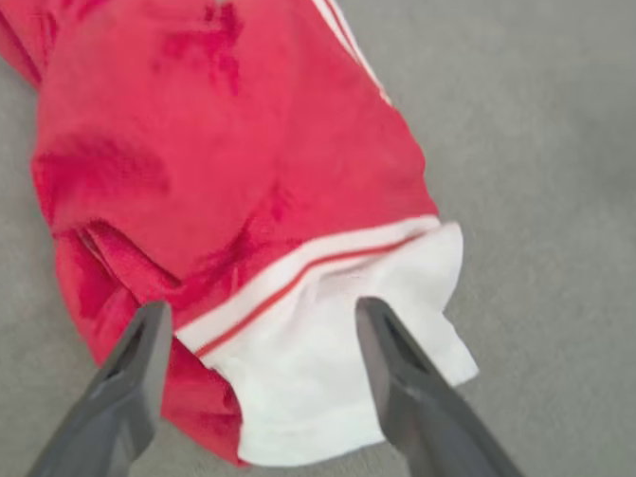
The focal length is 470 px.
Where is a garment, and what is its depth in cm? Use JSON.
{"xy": [232, 192], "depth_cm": 20.7}
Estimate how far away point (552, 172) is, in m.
0.310
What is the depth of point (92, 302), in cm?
20.3
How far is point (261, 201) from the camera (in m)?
0.215
